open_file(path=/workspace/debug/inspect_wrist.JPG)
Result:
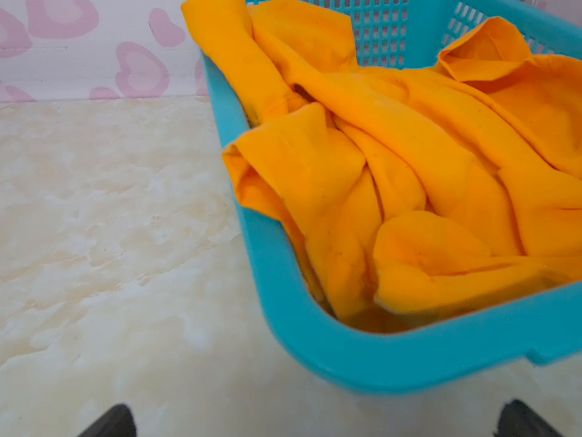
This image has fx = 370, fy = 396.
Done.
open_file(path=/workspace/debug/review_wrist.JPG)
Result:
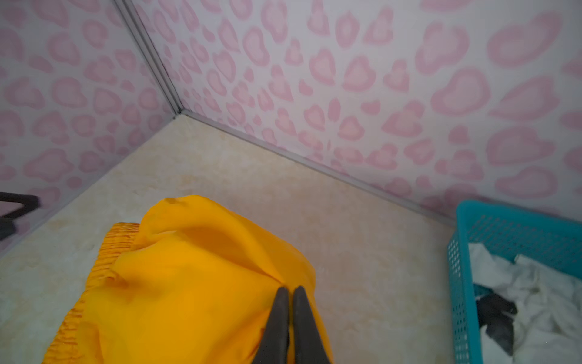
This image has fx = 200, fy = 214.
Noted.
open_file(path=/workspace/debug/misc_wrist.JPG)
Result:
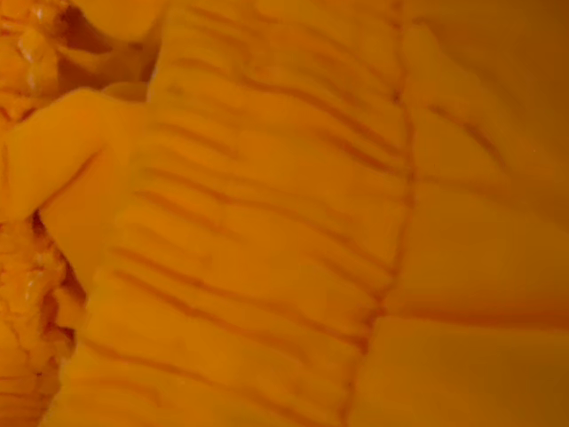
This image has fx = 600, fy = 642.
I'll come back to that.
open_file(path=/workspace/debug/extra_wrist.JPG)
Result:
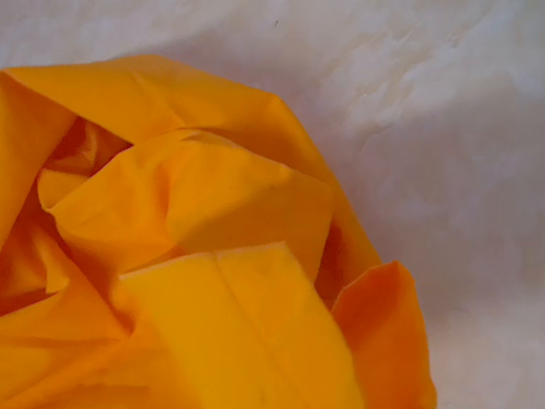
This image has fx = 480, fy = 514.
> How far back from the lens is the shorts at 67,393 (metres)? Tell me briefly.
Looks like 0.271m.
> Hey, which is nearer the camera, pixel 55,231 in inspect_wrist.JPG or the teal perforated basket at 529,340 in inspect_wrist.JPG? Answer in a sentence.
The teal perforated basket at 529,340 in inspect_wrist.JPG is closer.
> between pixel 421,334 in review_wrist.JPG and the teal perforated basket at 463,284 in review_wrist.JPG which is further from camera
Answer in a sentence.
That would be pixel 421,334 in review_wrist.JPG.
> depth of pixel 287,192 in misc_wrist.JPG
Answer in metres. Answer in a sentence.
Pixel 287,192 in misc_wrist.JPG sits about 0.089m away.
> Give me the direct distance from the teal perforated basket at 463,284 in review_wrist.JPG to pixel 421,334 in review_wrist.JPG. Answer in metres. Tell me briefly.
About 0.118m, straight-line.
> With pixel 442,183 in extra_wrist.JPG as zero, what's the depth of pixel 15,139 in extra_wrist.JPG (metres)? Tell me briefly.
Looks like 0.039m.
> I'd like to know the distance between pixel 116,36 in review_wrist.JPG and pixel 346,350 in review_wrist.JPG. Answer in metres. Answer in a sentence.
They're about 0.876m apart.
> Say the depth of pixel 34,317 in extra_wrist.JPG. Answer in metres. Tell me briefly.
About 0.272m from the camera.
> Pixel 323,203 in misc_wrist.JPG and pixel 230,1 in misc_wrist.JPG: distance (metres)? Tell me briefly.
0.033m or so.
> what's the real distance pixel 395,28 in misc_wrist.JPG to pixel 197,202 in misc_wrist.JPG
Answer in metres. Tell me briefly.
About 0.038m.
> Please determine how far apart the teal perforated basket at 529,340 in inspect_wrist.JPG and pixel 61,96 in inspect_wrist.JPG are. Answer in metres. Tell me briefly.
Somewhere around 0.488m.
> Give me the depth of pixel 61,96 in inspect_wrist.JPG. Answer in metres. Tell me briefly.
Maybe 0.426m.
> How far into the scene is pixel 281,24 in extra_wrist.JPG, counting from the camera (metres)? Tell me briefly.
Around 0.358m.
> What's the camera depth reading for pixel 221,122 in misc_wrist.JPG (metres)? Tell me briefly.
Somewhere near 0.090m.
